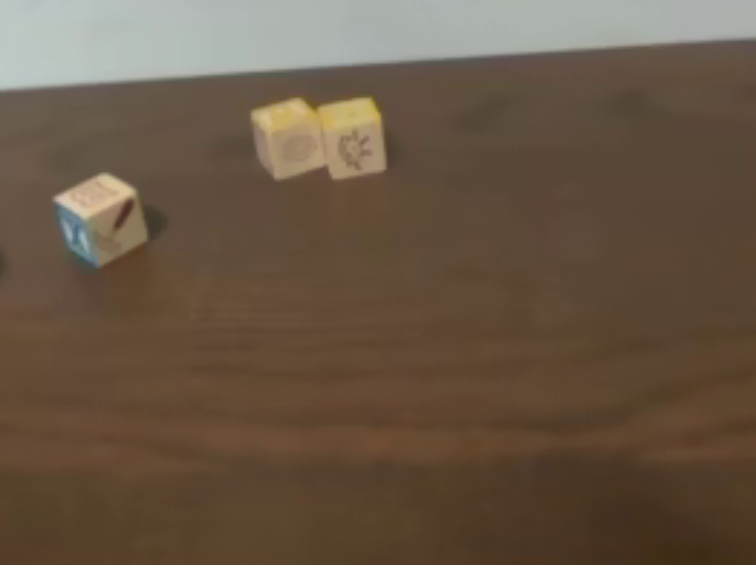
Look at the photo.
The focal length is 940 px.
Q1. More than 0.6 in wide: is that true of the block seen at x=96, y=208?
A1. Yes.

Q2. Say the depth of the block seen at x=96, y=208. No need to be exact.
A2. 43 cm.

